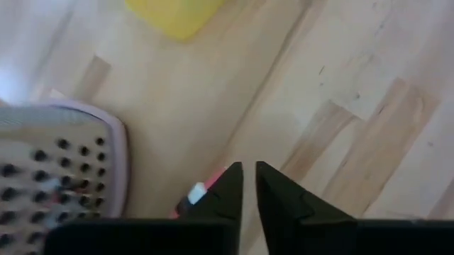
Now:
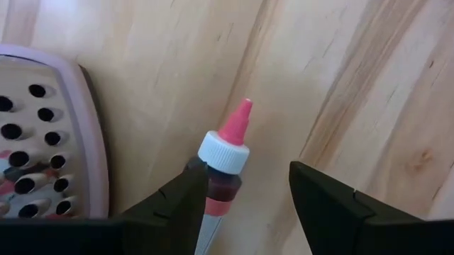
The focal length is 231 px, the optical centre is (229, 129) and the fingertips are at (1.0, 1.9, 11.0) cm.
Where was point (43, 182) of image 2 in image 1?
[73, 197]
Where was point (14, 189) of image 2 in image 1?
[59, 200]
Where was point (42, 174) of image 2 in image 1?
[73, 192]
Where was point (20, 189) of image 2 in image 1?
[61, 201]
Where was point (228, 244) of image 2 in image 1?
out of view
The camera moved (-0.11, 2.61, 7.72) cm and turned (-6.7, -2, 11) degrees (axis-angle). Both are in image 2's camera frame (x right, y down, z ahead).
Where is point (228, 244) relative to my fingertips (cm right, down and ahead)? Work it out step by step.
Match in image 1: out of view, so can't triangulate
Depth ~ 15.7 cm
Right of the camera = (x - centre x) * depth / focal length = (228 - 229) * 15.7 / 231 = -0.1 cm
Down from the camera = (y - centre y) * depth / focal length = (244 - 129) * 15.7 / 231 = 7.8 cm
From the fingertips = (right, down, depth) - fingertips = (-0.1, 7.8, 15.7) - (1.0, 1.9, 11.0) = (-1.1, 5.9, 4.7) cm
If I closed now, would that point be between the fingertips? no
